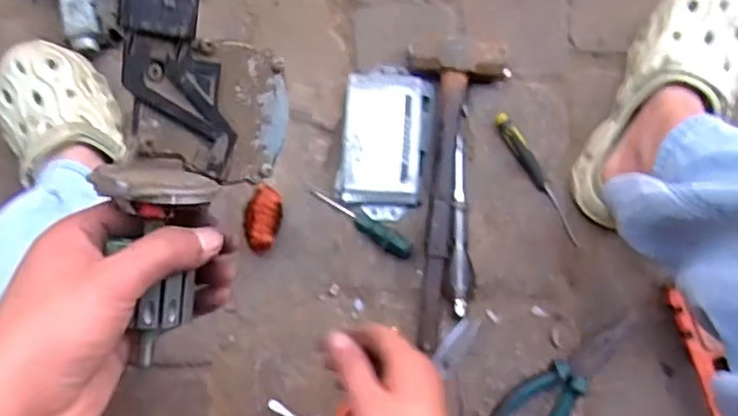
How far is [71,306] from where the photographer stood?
0.260 meters

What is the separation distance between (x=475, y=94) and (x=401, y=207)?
0.143 meters

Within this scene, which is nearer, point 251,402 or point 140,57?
point 140,57

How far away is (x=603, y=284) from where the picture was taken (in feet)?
2.203

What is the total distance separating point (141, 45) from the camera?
0.275 metres

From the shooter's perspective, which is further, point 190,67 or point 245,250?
point 245,250

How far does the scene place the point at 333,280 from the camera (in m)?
0.681

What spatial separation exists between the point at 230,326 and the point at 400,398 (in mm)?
300

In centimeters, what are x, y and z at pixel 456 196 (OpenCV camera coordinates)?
(9.0, -1.2, 68.3)

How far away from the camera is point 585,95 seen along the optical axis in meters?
0.692

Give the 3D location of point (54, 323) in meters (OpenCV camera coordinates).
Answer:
(-0.122, 0.045, 0.257)

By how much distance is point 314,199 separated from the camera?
0.691 metres

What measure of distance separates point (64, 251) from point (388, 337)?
0.777ft

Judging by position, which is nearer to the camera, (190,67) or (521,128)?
(190,67)

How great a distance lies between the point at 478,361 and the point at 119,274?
0.469 metres

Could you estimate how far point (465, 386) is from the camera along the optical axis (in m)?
0.666

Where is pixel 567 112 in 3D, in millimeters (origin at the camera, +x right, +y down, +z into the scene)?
(208, -99, 690)

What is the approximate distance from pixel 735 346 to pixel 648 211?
0.464ft

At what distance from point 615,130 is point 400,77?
221 mm

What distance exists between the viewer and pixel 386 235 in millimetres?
666

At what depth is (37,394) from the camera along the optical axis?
0.823 ft
